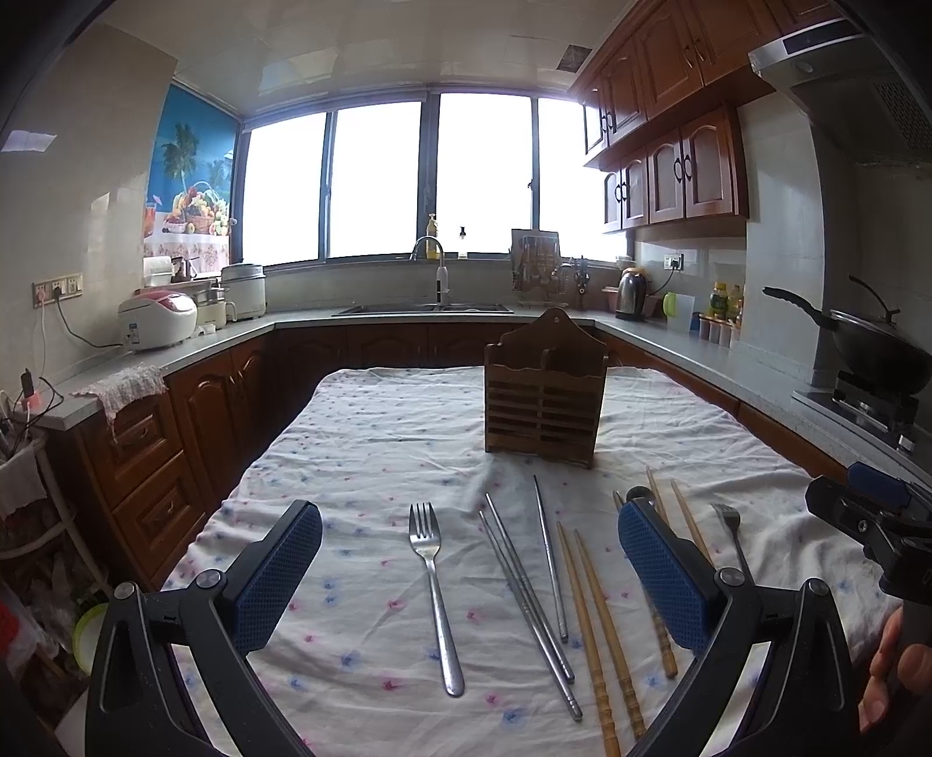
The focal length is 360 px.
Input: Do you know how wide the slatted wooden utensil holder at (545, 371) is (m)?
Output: That'd be about 0.145 m.
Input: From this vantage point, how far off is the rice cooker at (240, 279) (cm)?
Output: Around 150.0 cm.
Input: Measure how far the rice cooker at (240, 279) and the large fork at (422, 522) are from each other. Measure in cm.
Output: My estimate is 180.4 cm.
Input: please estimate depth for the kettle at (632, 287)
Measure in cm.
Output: The depth is 146.9 cm.
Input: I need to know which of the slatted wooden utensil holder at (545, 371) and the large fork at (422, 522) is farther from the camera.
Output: It's the slatted wooden utensil holder.
